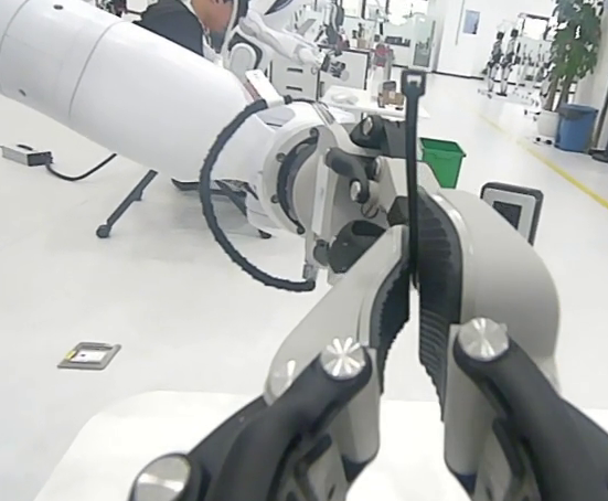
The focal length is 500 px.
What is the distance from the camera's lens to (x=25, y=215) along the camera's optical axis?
2518mm

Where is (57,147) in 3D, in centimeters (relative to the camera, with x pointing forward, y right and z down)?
(346.2, -147.6, -66.6)

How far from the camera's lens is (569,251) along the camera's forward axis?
8.243 ft

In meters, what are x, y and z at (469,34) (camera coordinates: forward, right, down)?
(6.042, 2.204, -2.875)

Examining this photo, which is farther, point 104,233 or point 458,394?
point 104,233

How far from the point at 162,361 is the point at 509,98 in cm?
574.5

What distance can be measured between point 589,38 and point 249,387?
482.3cm

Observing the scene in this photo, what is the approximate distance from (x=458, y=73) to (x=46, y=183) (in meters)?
5.124

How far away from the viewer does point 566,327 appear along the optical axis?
1849mm

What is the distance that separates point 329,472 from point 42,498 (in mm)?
390

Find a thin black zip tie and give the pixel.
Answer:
(412, 176)

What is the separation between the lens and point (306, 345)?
0.318 ft

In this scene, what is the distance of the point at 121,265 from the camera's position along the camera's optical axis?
7.083ft

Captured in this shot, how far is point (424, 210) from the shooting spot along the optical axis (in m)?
0.116

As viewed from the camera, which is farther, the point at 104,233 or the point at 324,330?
the point at 104,233

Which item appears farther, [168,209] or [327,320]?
[168,209]

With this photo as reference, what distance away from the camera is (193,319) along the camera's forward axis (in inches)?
72.84

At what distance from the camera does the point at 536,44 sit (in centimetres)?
568.8
